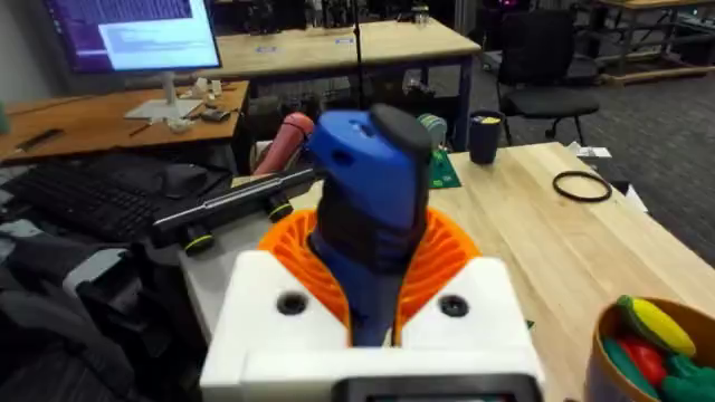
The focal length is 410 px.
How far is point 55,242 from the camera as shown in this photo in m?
0.40

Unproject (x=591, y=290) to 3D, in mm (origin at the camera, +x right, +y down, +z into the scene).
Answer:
(326, 136, 580)

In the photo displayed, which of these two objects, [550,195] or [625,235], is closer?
[625,235]

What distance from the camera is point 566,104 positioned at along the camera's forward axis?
2.28 meters

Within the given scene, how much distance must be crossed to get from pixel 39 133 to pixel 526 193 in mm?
1532

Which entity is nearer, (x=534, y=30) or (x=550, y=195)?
(x=550, y=195)

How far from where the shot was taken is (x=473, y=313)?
11.2cm

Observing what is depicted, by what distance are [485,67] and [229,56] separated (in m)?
2.76

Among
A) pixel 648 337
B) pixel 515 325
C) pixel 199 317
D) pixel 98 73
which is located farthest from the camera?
pixel 98 73

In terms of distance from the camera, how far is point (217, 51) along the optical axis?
4.593 ft

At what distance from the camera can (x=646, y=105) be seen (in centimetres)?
326.0

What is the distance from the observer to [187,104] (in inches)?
60.93

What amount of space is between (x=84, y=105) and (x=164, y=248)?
66.48 inches

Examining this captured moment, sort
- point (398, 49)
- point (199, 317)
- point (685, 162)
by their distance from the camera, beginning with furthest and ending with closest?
point (685, 162) → point (398, 49) → point (199, 317)

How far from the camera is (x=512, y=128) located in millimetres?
2983

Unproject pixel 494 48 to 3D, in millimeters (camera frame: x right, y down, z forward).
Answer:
(1347, -1500, 4170)

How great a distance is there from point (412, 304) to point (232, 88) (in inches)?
68.54

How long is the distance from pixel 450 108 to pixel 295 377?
223.2cm

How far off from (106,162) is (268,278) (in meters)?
0.99

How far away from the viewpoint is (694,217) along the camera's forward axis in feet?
6.79

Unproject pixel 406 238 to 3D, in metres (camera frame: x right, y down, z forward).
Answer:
(0.015, 0.015, 0.140)

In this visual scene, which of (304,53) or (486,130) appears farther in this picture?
(304,53)

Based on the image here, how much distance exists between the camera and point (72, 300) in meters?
0.37
